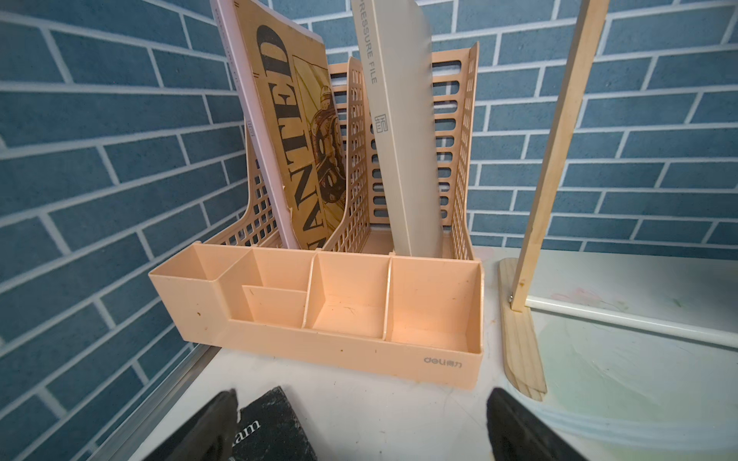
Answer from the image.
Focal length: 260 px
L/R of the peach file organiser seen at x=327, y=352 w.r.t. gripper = Left.
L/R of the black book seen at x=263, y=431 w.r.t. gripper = Left.
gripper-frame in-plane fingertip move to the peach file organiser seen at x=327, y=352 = Left by 3.1 centimeters, down by 10.9 centimeters.
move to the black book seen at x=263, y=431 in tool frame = Left by 7.8 centimeters, down by 13.0 centimeters, forward by 6.1 centimeters.
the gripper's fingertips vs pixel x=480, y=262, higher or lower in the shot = Lower.
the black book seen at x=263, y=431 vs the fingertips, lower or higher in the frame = Lower.
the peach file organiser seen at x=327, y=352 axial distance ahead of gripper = 11.7 centimeters.
